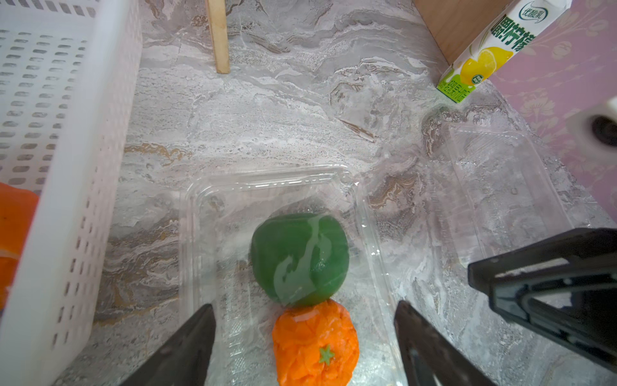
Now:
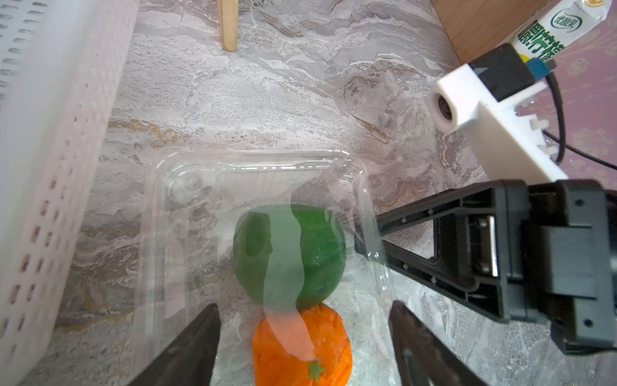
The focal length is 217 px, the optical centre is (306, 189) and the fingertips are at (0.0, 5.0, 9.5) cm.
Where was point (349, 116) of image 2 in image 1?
[336, 121]
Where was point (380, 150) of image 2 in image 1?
[368, 149]
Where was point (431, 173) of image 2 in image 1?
[418, 166]
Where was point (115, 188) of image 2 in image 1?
[133, 204]
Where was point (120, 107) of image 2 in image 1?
[133, 134]
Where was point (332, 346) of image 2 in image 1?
[339, 335]
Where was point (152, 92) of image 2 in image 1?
[159, 117]
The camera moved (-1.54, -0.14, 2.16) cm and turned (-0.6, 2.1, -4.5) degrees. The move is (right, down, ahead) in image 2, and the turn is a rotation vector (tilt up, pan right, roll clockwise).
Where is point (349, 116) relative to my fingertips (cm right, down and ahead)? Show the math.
Same point in image 1: (336, 121)
Lens distortion: small
With the camera's turn undone = (336, 121) rotated by (0.6, -2.1, 4.5) degrees = (333, 121)
Shift in x = 333 - 349 = -16 px
Pixels from centre = 333 - 306 = 27 px
Depth = (focal length * move right - pixels from centre * move ahead) / shift = (217 * (-1.54) - 27 * 2.16) / (-16) = (-334.18 - 58.32) / (-16) = -392.5 / (-16) = 24.5 cm
Right of the camera ~ 4.9 cm
Down from the camera ~ -7.7 cm
From the fingertips = (right, down, depth) - fingertips = (4.9, -7.7, 24.5) - (0.0, 5.0, 9.5) = (4.9, -12.7, 15.0) cm
Between the fingers? no
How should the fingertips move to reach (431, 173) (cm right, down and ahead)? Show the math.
Same point in image 1: (418, 166)
Lens distortion: small
With the camera's turn undone = (418, 166) rotated by (0.6, -2.1, 4.5) degrees = (410, 173)
Shift in x = 410 - 431 = -21 px
Pixels from centre = 410 - 306 = 104 px
Depth = (focal length * move right - pixels from centre * move ahead) / shift = (217 * (-1.54) - 104 * 2.16) / (-21) = (-334.18 - 224.64) / (-21) = -558.82 / (-21) = 26.6 cm
Right of the camera = (x - centre x) * depth / focal length = (431 - 306) * 26.6 / 217 = 15.3 cm
Down from the camera = (y - centre y) * depth / focal length = (173 - 189) * 26.6 / 217 = -2.0 cm
From the fingertips = (right, down, depth) - fingertips = (15.3, -2.0, 26.6) - (0.0, 5.0, 9.5) = (15.3, -7.0, 17.1) cm
Between the fingers? no
